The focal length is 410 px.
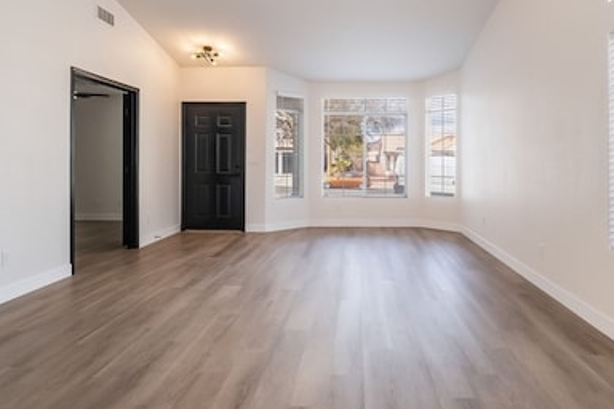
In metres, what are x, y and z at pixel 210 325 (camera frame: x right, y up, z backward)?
(-0.64, -0.81, -3.09)

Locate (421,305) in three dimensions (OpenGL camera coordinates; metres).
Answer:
(0.93, -0.79, -3.29)

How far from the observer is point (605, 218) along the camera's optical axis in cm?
255

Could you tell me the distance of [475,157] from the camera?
5594mm

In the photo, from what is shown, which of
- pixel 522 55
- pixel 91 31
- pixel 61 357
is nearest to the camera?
pixel 61 357

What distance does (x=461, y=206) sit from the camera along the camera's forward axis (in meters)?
6.56

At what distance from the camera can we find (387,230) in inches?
271

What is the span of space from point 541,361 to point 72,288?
3.89m

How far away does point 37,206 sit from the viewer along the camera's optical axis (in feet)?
13.5

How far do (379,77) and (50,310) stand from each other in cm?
554

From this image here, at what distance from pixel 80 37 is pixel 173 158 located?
8.59 feet

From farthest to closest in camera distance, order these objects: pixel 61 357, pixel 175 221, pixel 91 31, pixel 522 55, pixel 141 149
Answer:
pixel 175 221 → pixel 141 149 → pixel 91 31 → pixel 522 55 → pixel 61 357

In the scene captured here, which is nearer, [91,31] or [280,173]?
[91,31]

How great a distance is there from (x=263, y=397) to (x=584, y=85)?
289 centimetres

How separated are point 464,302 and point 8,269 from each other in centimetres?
378

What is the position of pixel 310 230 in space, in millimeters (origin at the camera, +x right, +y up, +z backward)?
(114, -400, -6986)

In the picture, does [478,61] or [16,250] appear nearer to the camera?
[16,250]

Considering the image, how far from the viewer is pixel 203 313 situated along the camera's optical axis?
332cm

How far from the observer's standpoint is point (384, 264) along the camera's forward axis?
182 inches

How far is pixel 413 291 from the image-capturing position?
12.0ft

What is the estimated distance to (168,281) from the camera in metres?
4.23

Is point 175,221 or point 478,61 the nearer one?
point 478,61

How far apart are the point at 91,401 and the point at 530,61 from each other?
4084 mm
